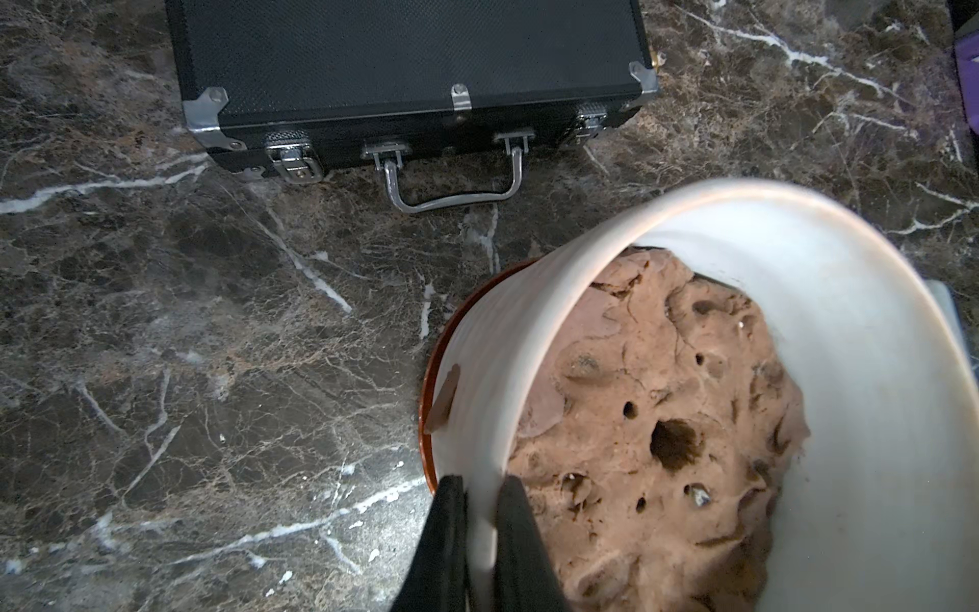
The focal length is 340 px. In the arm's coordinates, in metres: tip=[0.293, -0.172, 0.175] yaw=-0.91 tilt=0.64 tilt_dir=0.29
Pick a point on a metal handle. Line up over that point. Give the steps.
Metal handle: at (487, 196)
Spot straight below the gripper: (481, 490)
Gap right in the image ≈ 0.046 m
Gap up in the image ≈ 0.144 m
Image right, in the arm's axes = (cos(yaw), sin(yaw)) = (cos(-0.91), sin(-0.91)) = (0.614, -0.790)
Image up, in the arm's axes = (-sin(yaw), cos(yaw)) = (0.790, 0.614)
Move = gap right × image right + gap up × image up = 0.046 × (0.614, -0.790) + 0.144 × (0.790, 0.614) = (0.142, 0.052) m
Goal = tip + move = (0.293, -0.172) + (0.142, 0.052) = (0.435, -0.120) m
Length of the move = √(0.142² + 0.052²) = 0.151 m
Already lined up (within 0.02 m)? 0.151 ≥ 0.02, so no
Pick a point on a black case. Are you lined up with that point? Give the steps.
Black case: at (341, 83)
Spot straight below the gripper: (481, 490)
Gap right in the image ≈ -0.056 m
Gap up in the image ≈ 0.178 m
Image right, in the arm's axes = (cos(yaw), sin(yaw)) = (cos(-0.91), sin(-0.91)) = (0.614, -0.790)
Image up, in the arm's axes = (-sin(yaw), cos(yaw)) = (0.790, 0.614)
Move = gap right × image right + gap up × image up = -0.056 × (0.614, -0.790) + 0.178 × (0.790, 0.614) = (0.106, 0.154) m
Goal = tip + move = (0.293, -0.172) + (0.106, 0.154) = (0.399, -0.018) m
Length of the move = √(0.106² + 0.154²) = 0.187 m
Lined up (within 0.02 m)? 0.187 ≥ 0.02, so no
